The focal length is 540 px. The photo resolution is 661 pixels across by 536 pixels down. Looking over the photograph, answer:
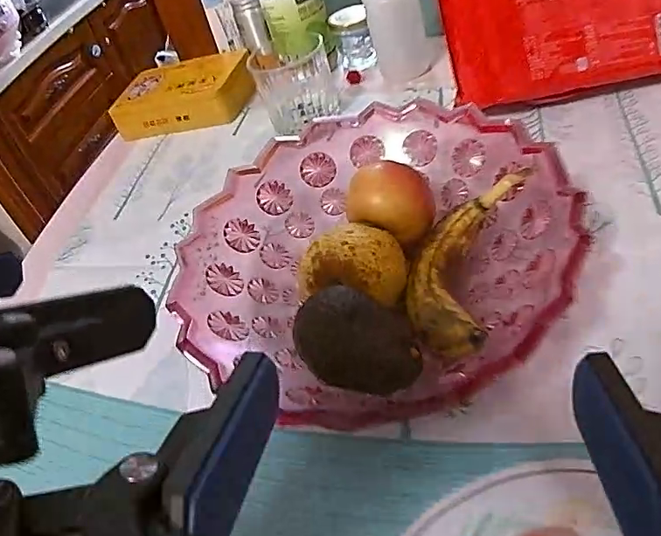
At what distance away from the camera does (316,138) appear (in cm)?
43.6

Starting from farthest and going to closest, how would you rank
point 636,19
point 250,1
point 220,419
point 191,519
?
1. point 250,1
2. point 636,19
3. point 220,419
4. point 191,519

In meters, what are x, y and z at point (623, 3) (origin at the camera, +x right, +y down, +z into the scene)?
(0.265, -0.245, 0.396)

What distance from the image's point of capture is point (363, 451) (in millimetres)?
315

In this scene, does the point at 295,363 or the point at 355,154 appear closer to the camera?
the point at 295,363

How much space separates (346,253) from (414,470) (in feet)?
0.46

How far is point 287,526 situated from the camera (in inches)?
11.66

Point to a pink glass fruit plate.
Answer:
(249, 230)

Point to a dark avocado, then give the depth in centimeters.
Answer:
(356, 340), 28.0 centimeters

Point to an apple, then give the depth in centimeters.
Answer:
[391, 200], 35.3 centimeters

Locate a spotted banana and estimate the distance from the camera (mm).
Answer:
[431,284], 330 mm

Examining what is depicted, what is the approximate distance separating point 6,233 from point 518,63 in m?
1.44

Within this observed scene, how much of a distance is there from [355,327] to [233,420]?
191 mm

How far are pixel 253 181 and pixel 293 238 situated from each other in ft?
0.19

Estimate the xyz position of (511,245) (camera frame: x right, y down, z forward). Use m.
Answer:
(0.122, -0.014, 0.345)

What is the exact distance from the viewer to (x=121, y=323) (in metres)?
0.14

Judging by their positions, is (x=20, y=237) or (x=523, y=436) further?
(x=20, y=237)

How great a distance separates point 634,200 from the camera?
36.9cm

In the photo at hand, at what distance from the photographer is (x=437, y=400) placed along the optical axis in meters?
0.25

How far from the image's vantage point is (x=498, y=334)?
10.98 inches

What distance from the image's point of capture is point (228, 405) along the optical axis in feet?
0.33

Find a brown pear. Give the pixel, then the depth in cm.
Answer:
(351, 265), 33.1 cm
